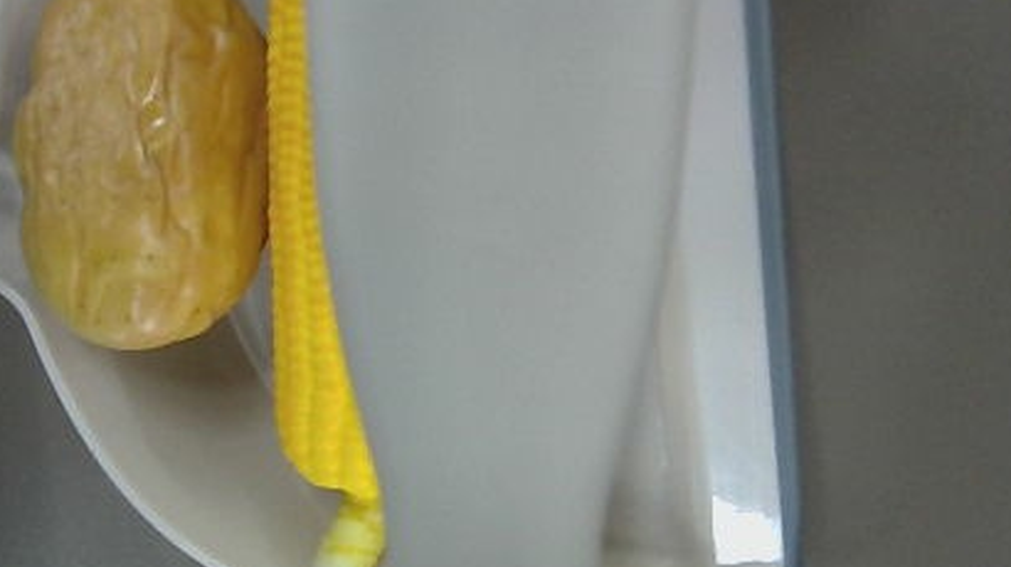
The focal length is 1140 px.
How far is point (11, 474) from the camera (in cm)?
41.1
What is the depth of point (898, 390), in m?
0.25
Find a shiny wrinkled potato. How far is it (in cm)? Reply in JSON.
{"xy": [139, 119], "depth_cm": 25.3}
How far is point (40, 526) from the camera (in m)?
0.41
